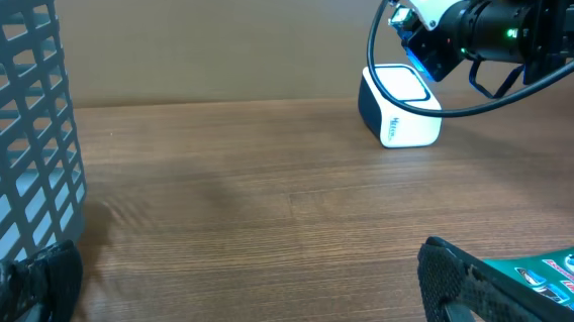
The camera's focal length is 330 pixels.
(1) lateral delta fingertips to the small white box @ column 402, row 129
Solution: Right: 208 mm.
(2) Measured only along the gripper's pointing direction, how far away from the fingertips is the small white box @ column 402, row 129?
Solution: 345 mm.
